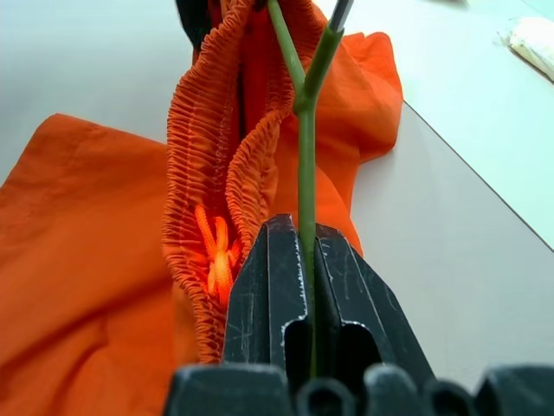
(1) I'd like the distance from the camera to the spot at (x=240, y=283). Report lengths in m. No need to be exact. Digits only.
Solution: 0.07
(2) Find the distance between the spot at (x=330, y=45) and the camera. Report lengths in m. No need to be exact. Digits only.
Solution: 0.08
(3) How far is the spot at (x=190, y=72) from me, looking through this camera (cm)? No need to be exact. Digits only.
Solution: 14
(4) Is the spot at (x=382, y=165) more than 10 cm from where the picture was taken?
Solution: Yes.
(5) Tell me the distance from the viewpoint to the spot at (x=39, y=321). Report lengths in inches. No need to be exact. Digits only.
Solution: 7
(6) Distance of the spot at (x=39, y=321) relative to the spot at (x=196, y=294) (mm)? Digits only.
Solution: 117
